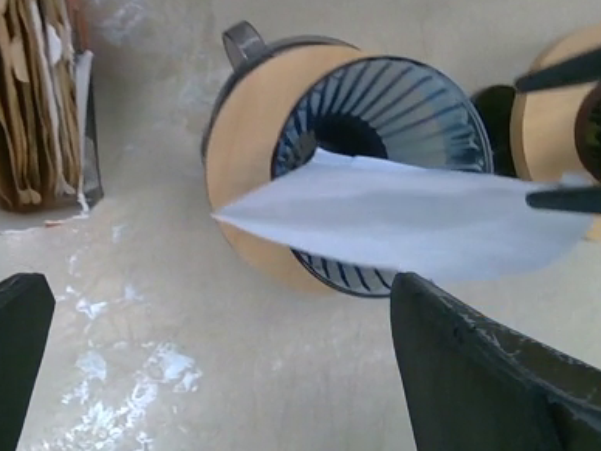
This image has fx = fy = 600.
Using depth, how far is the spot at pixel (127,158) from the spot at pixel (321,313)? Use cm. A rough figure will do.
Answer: 16
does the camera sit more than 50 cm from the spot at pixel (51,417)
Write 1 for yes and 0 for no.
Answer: 0
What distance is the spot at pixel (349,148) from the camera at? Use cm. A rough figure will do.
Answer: 29
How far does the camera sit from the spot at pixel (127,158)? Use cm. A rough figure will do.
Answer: 36
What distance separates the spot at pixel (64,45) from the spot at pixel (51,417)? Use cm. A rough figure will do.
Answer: 23
